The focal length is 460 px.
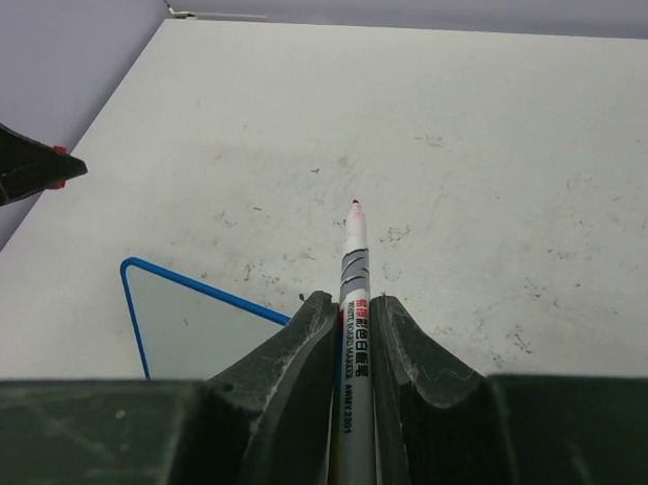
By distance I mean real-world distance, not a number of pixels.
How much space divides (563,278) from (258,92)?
1.708ft

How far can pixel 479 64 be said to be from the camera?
0.615m

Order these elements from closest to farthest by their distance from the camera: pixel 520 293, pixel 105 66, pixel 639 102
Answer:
pixel 520 293, pixel 639 102, pixel 105 66

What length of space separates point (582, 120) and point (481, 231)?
0.194m

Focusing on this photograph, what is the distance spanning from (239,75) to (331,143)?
0.240 m

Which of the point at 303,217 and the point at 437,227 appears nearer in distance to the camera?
the point at 437,227

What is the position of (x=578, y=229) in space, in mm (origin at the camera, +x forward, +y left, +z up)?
(465, -273, 14)

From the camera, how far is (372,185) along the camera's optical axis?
574 millimetres

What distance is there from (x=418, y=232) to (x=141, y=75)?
0.607 metres

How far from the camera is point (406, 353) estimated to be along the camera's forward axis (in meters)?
0.088

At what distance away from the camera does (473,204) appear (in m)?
0.519

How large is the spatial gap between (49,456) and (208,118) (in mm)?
746

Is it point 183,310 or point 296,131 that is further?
point 296,131

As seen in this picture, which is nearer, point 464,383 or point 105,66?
point 464,383

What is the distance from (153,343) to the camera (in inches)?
16.78

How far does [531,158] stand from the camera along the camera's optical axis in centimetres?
52.2

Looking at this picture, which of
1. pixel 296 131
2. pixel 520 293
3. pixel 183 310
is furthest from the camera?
pixel 296 131

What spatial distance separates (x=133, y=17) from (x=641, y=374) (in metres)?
0.955

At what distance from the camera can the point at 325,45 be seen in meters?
0.728

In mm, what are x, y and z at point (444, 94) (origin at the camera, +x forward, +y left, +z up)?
(609, -165, 202)

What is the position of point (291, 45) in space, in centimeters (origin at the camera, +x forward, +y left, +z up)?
(75.2, 5.2, 32.4)

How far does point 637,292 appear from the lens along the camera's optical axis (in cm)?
41.9

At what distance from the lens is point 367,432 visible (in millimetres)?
101
